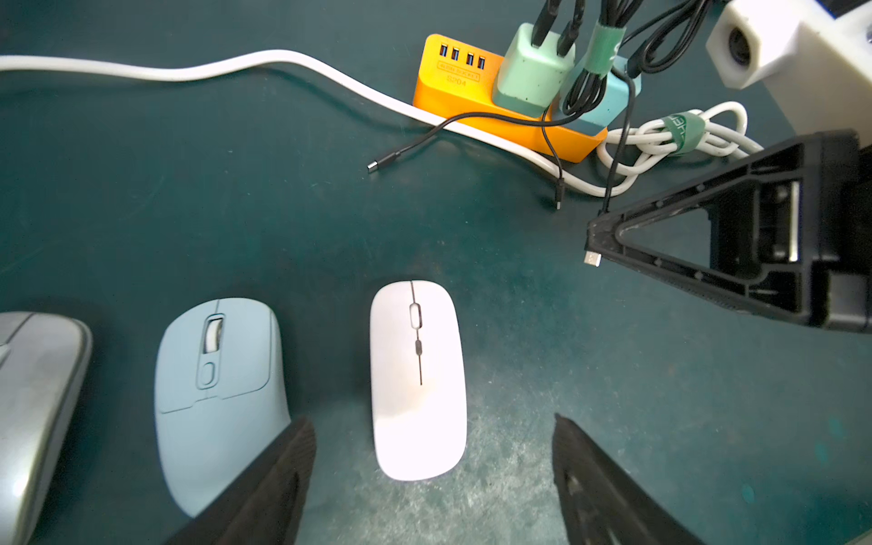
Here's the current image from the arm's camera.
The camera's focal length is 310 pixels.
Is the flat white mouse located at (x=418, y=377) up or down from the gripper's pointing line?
It's down in the gripper's frame.
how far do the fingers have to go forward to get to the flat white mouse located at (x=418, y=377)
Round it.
About 0.07m, forward only.
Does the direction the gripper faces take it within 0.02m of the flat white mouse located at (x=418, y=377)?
No
